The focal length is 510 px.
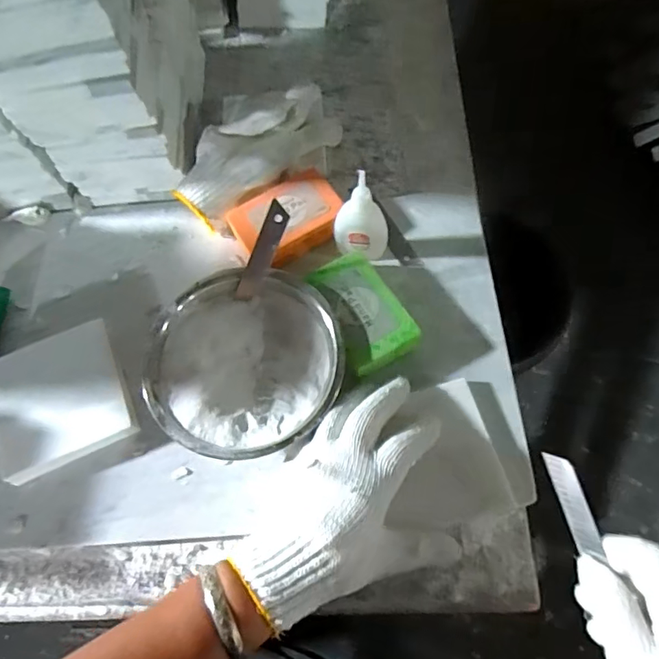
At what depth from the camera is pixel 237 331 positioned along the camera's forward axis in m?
0.41

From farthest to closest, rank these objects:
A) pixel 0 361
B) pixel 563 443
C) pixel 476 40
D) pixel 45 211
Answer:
1. pixel 476 40
2. pixel 563 443
3. pixel 45 211
4. pixel 0 361

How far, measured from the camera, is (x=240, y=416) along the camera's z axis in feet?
1.23

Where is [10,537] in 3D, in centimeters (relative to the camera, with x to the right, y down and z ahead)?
(-24.4, 15.9, 39.0)

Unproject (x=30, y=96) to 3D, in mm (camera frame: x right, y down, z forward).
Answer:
(-213, -166, 363)

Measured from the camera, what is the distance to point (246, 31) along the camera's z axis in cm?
58.0

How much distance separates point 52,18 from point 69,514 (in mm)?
344

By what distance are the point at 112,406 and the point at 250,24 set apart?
1.476 ft

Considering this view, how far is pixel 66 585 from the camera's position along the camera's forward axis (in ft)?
1.25

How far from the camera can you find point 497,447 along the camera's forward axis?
1.282 feet

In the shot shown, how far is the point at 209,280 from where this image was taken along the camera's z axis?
0.42 meters

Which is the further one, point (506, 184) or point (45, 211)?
point (506, 184)

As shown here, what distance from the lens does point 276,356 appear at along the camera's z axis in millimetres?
408

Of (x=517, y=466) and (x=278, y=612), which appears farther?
(x=517, y=466)

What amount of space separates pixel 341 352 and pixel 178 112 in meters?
0.27

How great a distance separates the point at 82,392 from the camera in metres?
0.40

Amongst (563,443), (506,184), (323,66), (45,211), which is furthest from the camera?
(506,184)

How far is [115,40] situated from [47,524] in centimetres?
35.2

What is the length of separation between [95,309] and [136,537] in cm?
19.6

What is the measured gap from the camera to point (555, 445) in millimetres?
1114

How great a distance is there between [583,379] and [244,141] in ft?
3.47

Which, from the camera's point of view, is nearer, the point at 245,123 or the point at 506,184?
the point at 245,123

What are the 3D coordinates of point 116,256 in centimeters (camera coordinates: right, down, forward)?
(-19.7, -6.8, 47.1)
